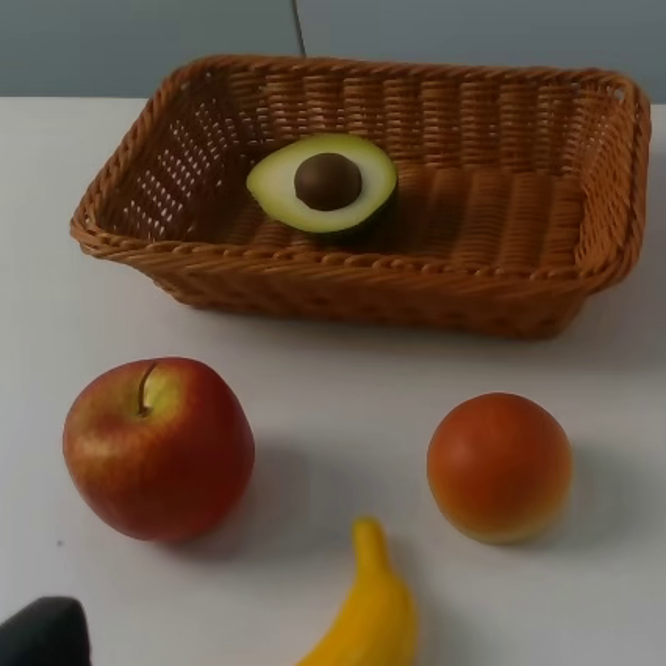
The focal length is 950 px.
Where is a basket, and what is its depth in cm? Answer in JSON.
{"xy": [602, 205], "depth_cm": 54.6}
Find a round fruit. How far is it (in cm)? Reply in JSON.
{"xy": [501, 466], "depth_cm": 40.3}
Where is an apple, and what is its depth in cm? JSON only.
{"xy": [158, 447], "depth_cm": 39.4}
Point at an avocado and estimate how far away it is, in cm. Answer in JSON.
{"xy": [324, 183], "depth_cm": 54.9}
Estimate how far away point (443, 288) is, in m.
0.47
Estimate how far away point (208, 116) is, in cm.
62.7
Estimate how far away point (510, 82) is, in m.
0.60
